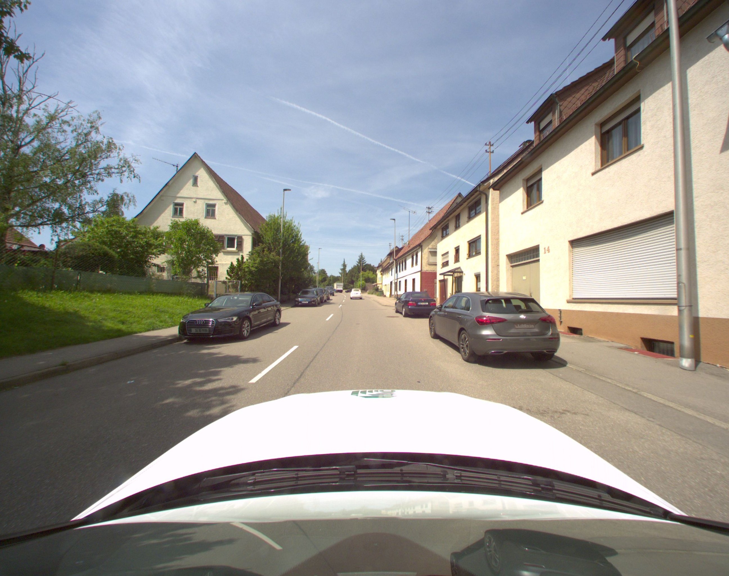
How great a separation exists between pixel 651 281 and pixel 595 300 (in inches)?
56.3

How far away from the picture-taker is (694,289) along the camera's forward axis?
532 cm

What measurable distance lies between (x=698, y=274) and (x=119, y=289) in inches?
685

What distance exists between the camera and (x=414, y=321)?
40.2 feet

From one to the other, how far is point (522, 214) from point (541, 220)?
4.64ft

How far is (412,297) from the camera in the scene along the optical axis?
14468mm

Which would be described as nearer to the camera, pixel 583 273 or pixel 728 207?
pixel 728 207

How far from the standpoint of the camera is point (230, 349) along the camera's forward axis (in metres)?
6.97

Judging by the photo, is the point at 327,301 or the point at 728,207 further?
the point at 327,301

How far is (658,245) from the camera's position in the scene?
6098mm

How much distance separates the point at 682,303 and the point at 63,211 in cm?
2748

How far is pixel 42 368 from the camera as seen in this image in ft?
16.3

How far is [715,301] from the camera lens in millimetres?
4989

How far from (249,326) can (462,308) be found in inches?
260

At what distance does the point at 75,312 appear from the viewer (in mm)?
8181

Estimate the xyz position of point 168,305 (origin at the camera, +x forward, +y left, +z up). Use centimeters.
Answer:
(1160, 853, -78)

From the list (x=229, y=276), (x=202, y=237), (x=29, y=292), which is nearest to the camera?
(x=29, y=292)

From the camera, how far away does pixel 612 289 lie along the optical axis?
723 cm

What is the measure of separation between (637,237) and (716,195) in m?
1.61

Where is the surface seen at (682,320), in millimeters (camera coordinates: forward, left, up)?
(4941, -5671, -615)

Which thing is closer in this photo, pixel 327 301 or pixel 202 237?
pixel 202 237

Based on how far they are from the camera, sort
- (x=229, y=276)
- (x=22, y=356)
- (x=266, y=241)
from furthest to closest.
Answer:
(x=266, y=241), (x=229, y=276), (x=22, y=356)

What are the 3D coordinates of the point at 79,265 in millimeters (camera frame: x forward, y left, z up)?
(11694, 12427, 865)
